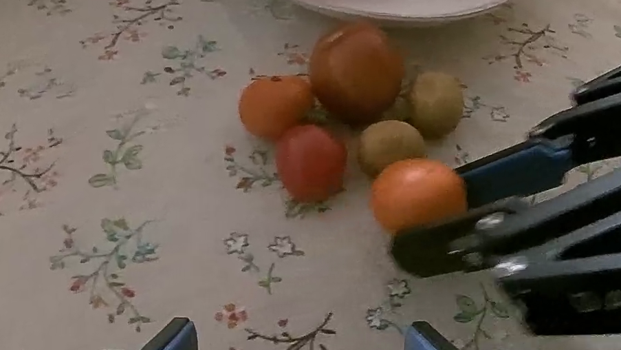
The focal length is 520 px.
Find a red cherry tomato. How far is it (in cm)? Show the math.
Location: (311, 159)
Edges: (311, 125), (311, 202)
Span in the image = 202 - 125 = 77 px
Real span: about 3.1 cm
Depth = focal length * real span / span in the image = 520 * 3.1 / 77 = 20.9 cm
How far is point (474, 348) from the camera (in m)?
0.184
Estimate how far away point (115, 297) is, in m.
0.193
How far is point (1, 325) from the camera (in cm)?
18.4
